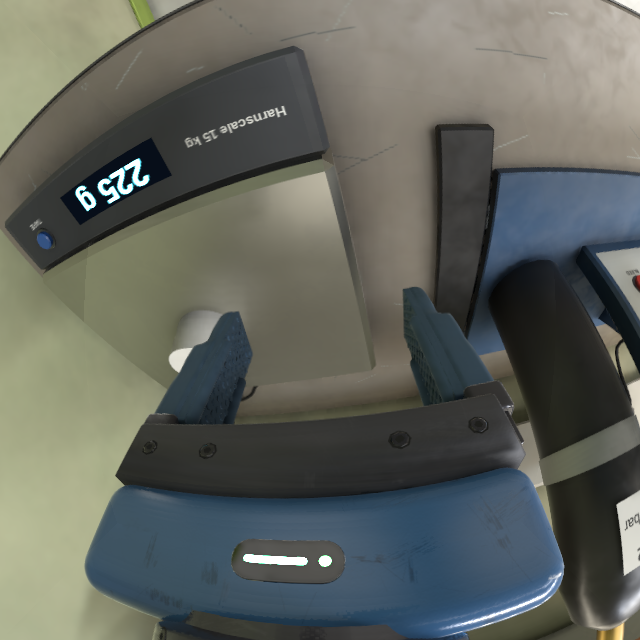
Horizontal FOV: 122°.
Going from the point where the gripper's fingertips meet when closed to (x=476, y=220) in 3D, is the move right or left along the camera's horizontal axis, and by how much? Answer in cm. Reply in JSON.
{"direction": "right", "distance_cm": 13.3}

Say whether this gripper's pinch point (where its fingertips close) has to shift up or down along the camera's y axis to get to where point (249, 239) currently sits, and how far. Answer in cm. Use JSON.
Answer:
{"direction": "up", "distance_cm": 5.7}

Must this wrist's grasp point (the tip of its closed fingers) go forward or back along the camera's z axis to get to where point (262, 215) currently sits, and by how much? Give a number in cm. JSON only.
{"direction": "forward", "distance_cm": 2.9}

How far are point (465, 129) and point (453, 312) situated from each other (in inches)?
8.30

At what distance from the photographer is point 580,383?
17.5cm

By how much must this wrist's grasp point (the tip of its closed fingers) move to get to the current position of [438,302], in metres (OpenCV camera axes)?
(0.129, -0.021, 0.160)

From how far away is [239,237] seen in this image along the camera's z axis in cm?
19.5

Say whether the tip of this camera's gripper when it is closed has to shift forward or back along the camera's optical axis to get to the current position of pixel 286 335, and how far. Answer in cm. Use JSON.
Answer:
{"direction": "forward", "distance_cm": 13.5}

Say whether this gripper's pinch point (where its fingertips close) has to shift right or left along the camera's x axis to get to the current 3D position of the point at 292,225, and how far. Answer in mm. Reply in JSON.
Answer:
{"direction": "left", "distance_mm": 20}

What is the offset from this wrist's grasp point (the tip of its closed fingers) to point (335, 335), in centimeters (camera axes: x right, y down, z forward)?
(1.4, 1.3, 13.7)

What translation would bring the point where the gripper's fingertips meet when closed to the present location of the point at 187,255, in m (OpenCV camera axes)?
(-0.100, -0.049, 0.051)

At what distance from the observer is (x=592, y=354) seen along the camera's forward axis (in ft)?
0.587

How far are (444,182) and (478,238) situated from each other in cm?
6.9

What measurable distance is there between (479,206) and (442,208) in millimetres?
33

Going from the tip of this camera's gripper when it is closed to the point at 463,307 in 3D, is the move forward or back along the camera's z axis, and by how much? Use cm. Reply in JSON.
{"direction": "forward", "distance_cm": 16.3}

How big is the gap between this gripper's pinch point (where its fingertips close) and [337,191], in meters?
0.085

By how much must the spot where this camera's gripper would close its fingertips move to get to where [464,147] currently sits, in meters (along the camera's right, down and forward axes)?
(0.103, -0.126, 0.021)

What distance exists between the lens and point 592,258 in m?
0.224

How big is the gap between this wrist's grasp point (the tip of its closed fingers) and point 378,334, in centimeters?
23.9

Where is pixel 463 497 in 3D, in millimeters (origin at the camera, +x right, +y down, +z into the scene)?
(25, 31, 42)
